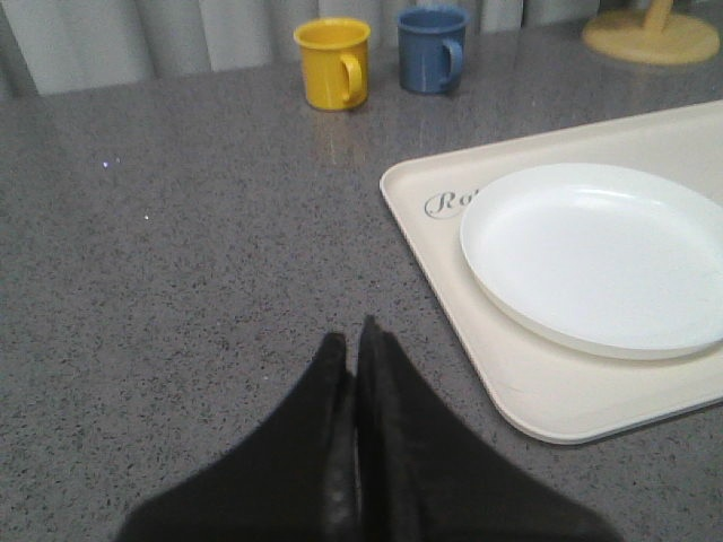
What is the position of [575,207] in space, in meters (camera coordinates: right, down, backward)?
(0.163, -0.030, -0.426)

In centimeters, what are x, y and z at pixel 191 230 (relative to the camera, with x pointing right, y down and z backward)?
(-13.4, -1.2, -43.4)

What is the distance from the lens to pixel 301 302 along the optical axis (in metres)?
0.366

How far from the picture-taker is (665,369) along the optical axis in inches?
12.14

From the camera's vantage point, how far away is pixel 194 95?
0.635m

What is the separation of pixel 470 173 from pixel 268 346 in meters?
0.238

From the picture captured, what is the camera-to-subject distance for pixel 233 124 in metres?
0.576

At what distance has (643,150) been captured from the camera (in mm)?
491

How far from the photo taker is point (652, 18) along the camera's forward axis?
66.5 centimetres

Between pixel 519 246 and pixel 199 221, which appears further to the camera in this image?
pixel 199 221

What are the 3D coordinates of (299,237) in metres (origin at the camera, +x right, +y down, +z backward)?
(-0.048, -0.006, -0.421)

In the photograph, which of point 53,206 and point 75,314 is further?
point 53,206

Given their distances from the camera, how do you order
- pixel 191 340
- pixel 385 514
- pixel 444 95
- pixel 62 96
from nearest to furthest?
1. pixel 385 514
2. pixel 191 340
3. pixel 444 95
4. pixel 62 96

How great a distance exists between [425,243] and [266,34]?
0.403 metres

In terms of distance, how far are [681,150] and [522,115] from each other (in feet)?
0.481

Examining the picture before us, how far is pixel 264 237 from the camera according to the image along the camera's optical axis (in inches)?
16.64

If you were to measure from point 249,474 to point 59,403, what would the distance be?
29.7cm

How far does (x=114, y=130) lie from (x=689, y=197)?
528mm

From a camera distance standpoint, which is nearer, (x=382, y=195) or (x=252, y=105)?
(x=382, y=195)

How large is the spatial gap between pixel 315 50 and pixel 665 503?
0.464 m

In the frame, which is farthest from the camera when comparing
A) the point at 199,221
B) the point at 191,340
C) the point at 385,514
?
the point at 199,221

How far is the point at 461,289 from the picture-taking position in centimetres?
36.4

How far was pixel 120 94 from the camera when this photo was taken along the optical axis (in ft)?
2.119
